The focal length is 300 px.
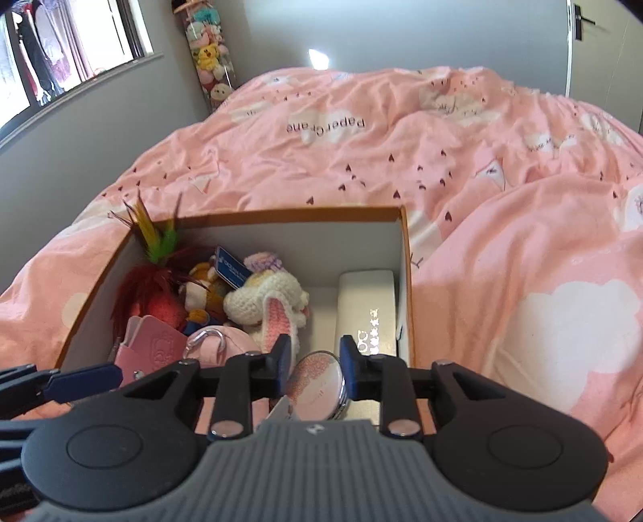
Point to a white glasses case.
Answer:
(366, 305)

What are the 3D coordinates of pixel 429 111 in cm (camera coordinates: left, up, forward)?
(-26.5, 37.4, 60.4)

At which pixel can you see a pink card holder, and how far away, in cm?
(149, 349), 21.9 cm

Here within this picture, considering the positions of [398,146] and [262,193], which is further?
[398,146]

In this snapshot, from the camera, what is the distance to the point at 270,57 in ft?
5.941

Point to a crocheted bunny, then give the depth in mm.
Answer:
(273, 297), 249 mm

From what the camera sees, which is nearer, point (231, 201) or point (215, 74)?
point (231, 201)

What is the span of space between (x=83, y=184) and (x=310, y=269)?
1572mm

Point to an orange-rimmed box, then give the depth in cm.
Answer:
(281, 214), 27.4 cm

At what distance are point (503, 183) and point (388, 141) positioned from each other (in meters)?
0.237

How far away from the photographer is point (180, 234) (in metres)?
0.302

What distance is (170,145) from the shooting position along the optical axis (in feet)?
2.203

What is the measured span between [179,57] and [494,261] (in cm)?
235.2

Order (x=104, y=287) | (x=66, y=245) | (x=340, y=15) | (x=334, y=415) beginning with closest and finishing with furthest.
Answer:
(x=334, y=415) < (x=104, y=287) < (x=66, y=245) < (x=340, y=15)

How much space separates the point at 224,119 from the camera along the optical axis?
763mm

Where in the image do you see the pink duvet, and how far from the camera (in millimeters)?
(482, 201), 365 millimeters

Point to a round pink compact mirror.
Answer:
[318, 388]

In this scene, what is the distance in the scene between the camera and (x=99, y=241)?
0.380 metres

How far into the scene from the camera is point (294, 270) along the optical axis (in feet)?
1.091

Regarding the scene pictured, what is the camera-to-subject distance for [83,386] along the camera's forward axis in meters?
0.135

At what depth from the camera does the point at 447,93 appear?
26.12 inches

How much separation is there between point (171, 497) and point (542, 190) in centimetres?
47.6

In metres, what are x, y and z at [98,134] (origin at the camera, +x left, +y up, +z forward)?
(1.204, 0.751, 1.212)
